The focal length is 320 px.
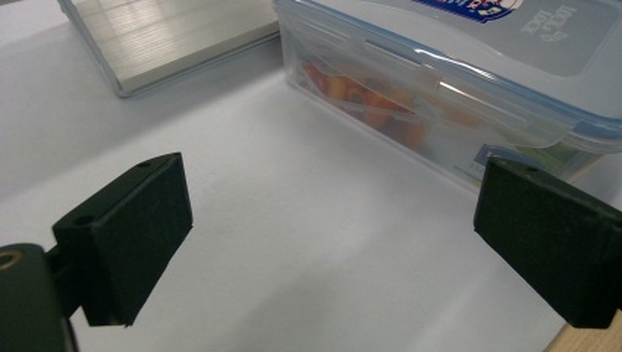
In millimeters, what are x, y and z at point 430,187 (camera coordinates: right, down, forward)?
(67, 6, 179)

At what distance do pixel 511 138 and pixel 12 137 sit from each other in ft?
0.966

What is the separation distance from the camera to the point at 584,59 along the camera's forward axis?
6.01 inches

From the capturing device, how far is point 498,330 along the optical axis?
0.133 metres

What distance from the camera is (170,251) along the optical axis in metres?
0.086

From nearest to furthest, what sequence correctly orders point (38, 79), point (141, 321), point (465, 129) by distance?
point (141, 321) → point (465, 129) → point (38, 79)

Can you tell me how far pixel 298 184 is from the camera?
0.595 feet

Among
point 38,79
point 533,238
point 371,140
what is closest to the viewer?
point 533,238

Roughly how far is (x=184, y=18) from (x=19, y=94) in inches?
5.37

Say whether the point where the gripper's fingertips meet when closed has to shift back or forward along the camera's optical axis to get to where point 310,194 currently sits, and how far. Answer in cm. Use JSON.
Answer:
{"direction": "forward", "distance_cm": 6.5}

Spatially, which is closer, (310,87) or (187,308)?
(187,308)

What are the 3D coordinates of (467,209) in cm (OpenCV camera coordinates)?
(8.3, 1.7, 16.9)

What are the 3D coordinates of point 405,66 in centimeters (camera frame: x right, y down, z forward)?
(4.7, -5.4, 15.7)

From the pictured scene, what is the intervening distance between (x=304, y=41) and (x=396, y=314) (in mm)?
161

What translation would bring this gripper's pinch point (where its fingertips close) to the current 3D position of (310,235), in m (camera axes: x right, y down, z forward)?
(-0.010, 0.028, 0.050)

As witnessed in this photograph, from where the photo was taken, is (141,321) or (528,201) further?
(141,321)

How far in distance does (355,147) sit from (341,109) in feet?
0.116

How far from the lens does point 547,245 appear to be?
72 millimetres

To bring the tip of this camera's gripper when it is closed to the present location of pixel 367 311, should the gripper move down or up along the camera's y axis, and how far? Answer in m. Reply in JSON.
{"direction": "down", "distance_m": 0.057}

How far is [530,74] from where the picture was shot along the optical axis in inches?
5.67

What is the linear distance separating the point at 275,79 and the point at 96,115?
12.8 centimetres

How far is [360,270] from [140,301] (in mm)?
100

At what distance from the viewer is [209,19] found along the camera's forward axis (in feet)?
0.893

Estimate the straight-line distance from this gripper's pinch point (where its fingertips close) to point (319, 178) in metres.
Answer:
0.072

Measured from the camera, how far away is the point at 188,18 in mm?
274

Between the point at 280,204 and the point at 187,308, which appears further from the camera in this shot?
the point at 280,204

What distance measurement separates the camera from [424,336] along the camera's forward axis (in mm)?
131
